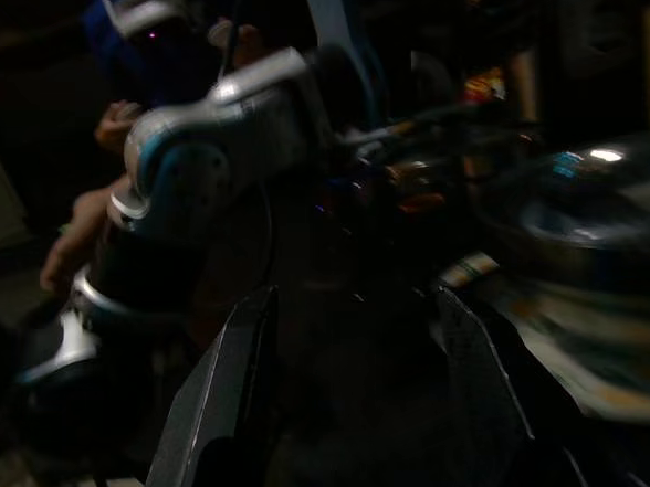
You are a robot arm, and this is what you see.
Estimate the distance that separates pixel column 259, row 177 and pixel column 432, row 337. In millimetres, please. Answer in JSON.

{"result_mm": 131}

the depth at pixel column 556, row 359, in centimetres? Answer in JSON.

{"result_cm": 19.4}

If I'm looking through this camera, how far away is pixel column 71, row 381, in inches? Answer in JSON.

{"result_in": 8.5}

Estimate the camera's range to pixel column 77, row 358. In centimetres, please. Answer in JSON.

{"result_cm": 22.1}

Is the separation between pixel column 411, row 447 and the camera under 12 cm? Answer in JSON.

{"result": false}

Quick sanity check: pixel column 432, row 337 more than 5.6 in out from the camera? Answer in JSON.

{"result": true}

